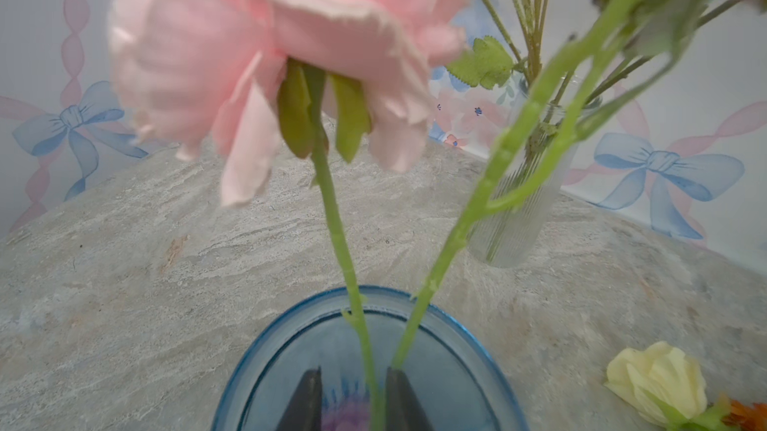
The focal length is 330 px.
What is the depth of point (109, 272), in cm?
40.2
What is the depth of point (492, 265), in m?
0.410
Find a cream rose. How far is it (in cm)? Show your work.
Location: (658, 370)
Edges: (638, 409), (684, 353)
Apparent span = √((684 - 638)² + (409 - 353)²) = 72 px
Physical span ≈ 6.1 cm
Distance from the camera = focal length × physical span / apparent span = 330 × 6.1 / 72 = 28.0 cm
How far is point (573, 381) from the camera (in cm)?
32.2
